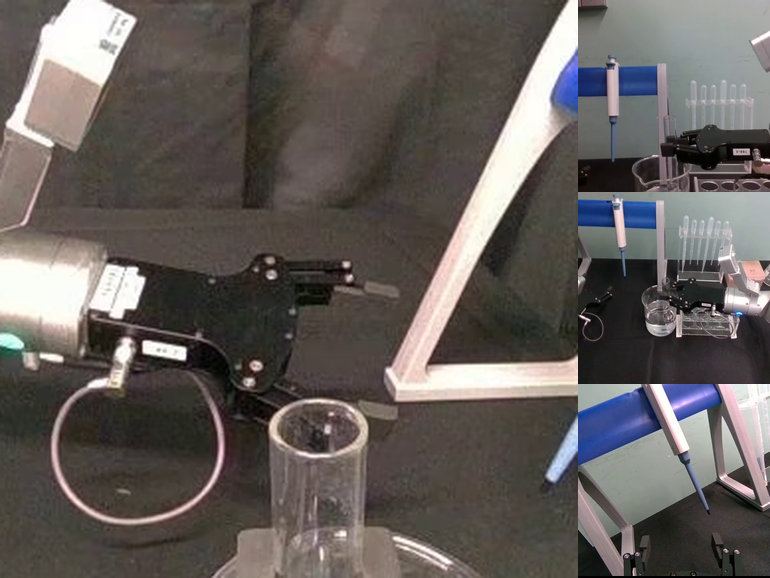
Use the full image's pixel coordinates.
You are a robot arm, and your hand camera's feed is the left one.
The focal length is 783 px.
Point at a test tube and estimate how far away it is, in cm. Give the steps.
Location: (319, 517)
Edge pixels: (272, 556), (362, 554)
Span in the image = √((362 − 272)² + (556 − 554)²) = 90 px
Actual span ≈ 1.6 cm
Distance = focal length × actual span ÷ span in the image = 783 × 1.6 ÷ 90 = 13.9 cm
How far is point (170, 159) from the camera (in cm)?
78.2
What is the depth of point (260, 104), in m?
0.772
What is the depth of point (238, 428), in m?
0.480
